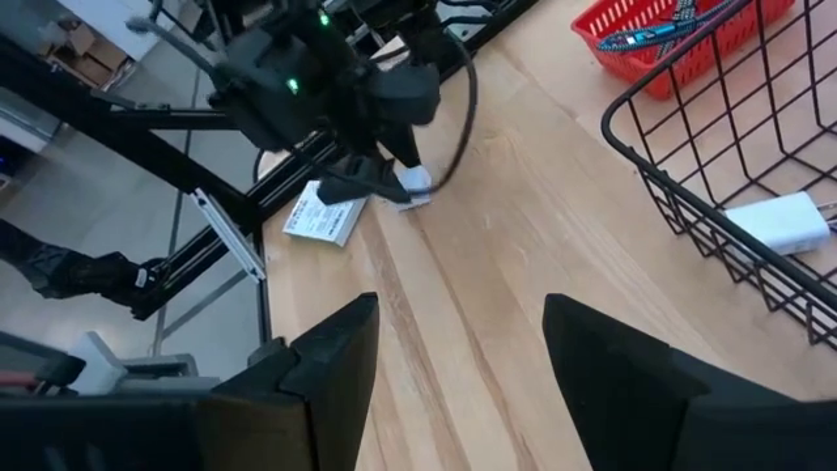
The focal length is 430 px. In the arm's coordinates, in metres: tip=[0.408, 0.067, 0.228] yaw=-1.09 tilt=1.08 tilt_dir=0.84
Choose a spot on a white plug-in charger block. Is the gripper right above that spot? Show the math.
White plug-in charger block: at (782, 220)
Where the gripper would land: (643, 443)
Offset right in the picture ≈ 0.117 m
Offset up in the picture ≈ 0.112 m
Picture right, in the arm's axes = (cos(yaw), sin(yaw)) = (cos(-1.09), sin(-1.09)) = (0.462, -0.887)
Picture up, in the arm's axes = (-sin(yaw), cos(yaw)) = (0.887, 0.462)
Move = offset right × picture right + offset up × picture up = 0.117 × (0.462, -0.887) + 0.112 × (0.887, 0.462) = (0.153, -0.052) m
Target = tip + move = (0.408, 0.067) + (0.153, -0.052) = (0.561, 0.015) m
Length of the move = √(0.153² + (-0.052)²) = 0.162 m
Lined up (within 0.02 m)? 0.162 ≥ 0.02, so no
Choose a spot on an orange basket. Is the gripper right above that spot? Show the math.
Orange basket: at (629, 66)
Where the gripper would land: (643, 443)
Offset right in the picture ≈ 0.078 m (measured in the arm's xy plane; from this camera angle, the point appears left of the landing spot)
Offset up in the picture ≈ 0.291 m
Picture right, in the arm's axes = (cos(yaw), sin(yaw)) = (cos(-1.09), sin(-1.09)) = (0.462, -0.887)
Picture up, in the arm's axes = (-sin(yaw), cos(yaw)) = (0.887, 0.462)
Move = offset right × picture right + offset up × picture up = 0.078 × (0.462, -0.887) + 0.291 × (0.887, 0.462) = (0.294, 0.065) m
Target = tip + move = (0.408, 0.067) + (0.294, 0.065) = (0.702, 0.132) m
Length of the move = √(0.294² + 0.065²) = 0.301 m
Lined up (within 0.02 m)? 0.301 ≥ 0.02, so no
